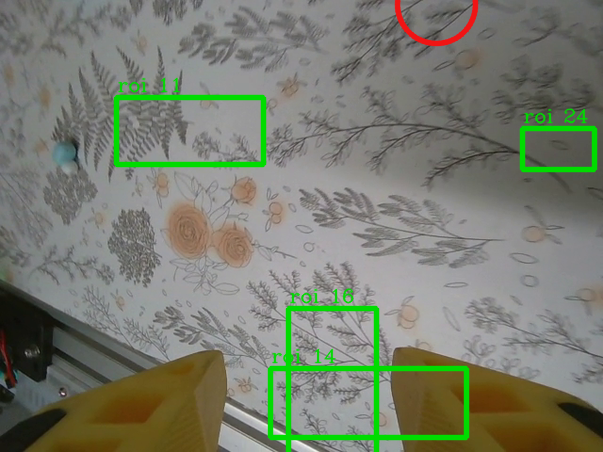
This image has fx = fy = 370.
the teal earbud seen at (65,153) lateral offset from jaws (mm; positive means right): -197
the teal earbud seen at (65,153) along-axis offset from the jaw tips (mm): 230
